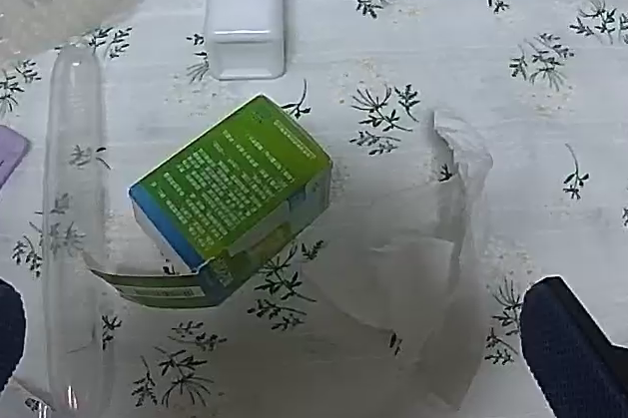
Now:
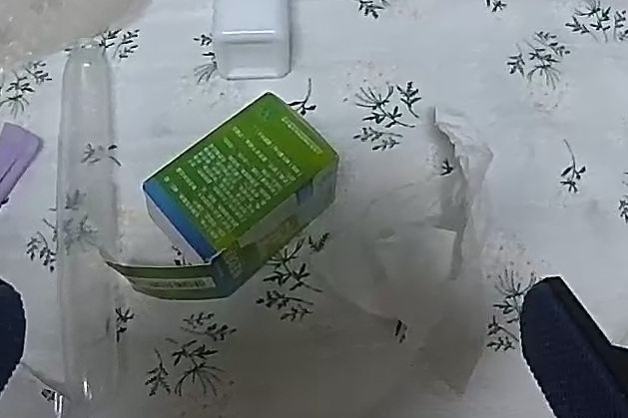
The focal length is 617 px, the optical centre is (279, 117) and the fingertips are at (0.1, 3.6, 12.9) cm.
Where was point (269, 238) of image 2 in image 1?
[260, 246]
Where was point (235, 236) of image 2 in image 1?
[224, 245]
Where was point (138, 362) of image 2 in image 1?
[124, 372]
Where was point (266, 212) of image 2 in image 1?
[256, 220]
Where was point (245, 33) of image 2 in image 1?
[238, 32]
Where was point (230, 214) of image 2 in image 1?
[219, 222]
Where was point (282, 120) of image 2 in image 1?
[274, 123]
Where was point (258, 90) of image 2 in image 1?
[250, 91]
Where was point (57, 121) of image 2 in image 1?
[45, 121]
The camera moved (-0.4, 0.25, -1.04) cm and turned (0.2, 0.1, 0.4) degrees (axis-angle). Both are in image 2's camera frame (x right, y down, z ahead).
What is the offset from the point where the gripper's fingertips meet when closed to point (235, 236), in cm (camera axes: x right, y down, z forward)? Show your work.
Match in image 1: (224, 245)
Lens distortion: small
Corrected for the turn = (224, 245) rotated by (-0.2, -0.1, -0.4) degrees = (224, 248)
Parallax in y = 248 - 236 = 12 px
Pixels from centre = 248 - 117 = 131 px
Depth = (focal length * move down - pixels from centre * move ahead) / parallax = (617 * 0.25 - 131 * (-1.04)) / 12 = (154.25 - (-136.24)) / 12 = 290.49 / 12 = 24.2 cm
Right of the camera = (x - centre x) * depth / focal length = (235 - 279) * 24.2 / 617 = -1.7 cm
Down from the camera = (y - centre y) * depth / focal length = (236 - 117) * 24.2 / 617 = 4.7 cm
From the fingertips = (right, down, depth) - fingertips = (-1.7, 4.7, 24.2) - (0.1, 3.6, 12.9) = (-1.8, 1.1, 11.3) cm
Would closing now pinch that exact spot? no
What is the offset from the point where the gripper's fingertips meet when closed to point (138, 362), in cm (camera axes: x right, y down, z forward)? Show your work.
Match in image 1: (124, 372)
Lens distortion: too large to triangulate
Depth by eye: about 26.7 cm
Right of the camera: about -6.6 cm
Down from the camera: about 11.5 cm
From the fingertips = (right, down, depth) - fingertips = (-6.6, 11.5, 26.7) - (0.1, 3.6, 12.9) = (-6.7, 7.9, 13.8) cm
Would closing now pinch that exact spot? no
